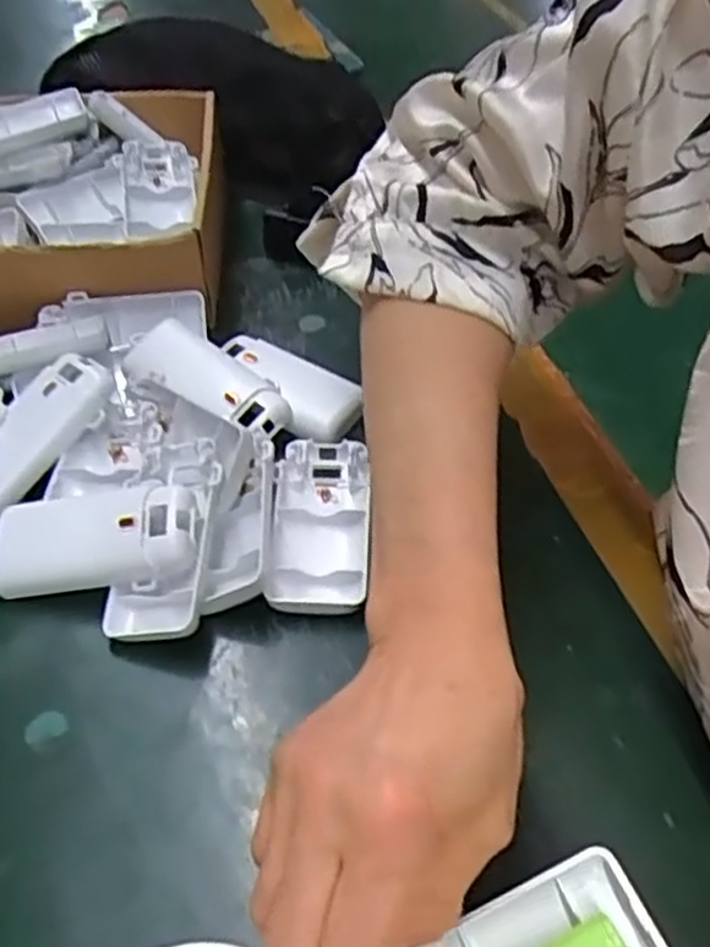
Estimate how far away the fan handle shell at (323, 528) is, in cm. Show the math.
Endpoints: (323, 443), (313, 614)
Physical size ≈ 8.1 cm
Size in the image = √((323 - 313)² + (614 - 443)²) = 171 px
Focal length ≈ 800 px
Distance from the camera = focal length · physical size / size in the image = 800 · 8.1 / 171 = 37.9 cm
